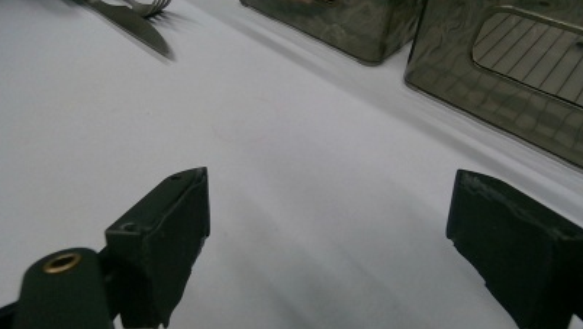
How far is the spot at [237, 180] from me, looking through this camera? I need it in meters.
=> The spot at [237, 180] sits 0.156 m from the camera.
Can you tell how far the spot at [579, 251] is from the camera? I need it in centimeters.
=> Seen from the camera, the spot at [579, 251] lies at a depth of 6.0 cm.
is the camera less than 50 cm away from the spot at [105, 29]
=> yes
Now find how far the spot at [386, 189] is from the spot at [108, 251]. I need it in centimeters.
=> The spot at [386, 189] lies at a distance from the spot at [108, 251] of about 11.9 cm.
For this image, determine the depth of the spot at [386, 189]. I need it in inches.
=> The depth of the spot at [386, 189] is 5.9 in.
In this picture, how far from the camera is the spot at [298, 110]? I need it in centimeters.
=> The camera sees the spot at [298, 110] at a depth of 18.6 cm.
